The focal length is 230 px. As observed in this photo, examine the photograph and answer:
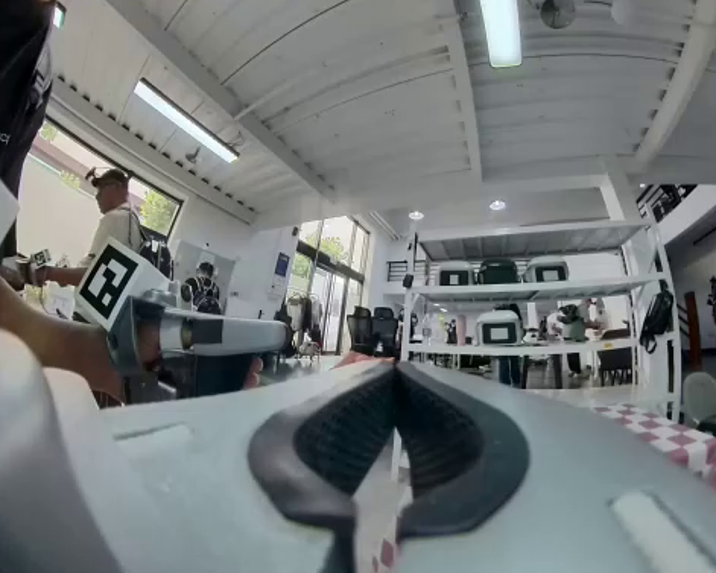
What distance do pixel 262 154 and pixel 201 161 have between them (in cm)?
107.6

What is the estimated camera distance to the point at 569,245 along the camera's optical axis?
1.471 m

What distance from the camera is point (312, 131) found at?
2.062 metres

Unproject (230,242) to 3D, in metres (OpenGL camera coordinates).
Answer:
(-2.221, 0.698, -3.760)

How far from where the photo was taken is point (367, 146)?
218.2 cm

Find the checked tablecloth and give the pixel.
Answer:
(654,435)

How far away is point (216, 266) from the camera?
131.63 inches

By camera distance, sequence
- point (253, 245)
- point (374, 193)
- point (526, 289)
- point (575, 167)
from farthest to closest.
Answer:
point (253, 245) > point (374, 193) > point (575, 167) > point (526, 289)

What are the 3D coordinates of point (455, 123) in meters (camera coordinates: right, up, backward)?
(0.870, 1.497, -1.663)

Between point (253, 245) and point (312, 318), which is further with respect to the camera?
point (312, 318)

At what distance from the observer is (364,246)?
6.459m

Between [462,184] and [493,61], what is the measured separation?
1.559 metres

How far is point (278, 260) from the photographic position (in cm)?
473.2

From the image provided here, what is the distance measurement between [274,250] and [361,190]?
248.0 centimetres

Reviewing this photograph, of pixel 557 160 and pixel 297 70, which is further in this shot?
pixel 557 160

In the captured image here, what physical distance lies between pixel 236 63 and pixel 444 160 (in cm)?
226.2

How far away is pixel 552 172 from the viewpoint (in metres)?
1.709

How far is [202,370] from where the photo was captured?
0.185 metres
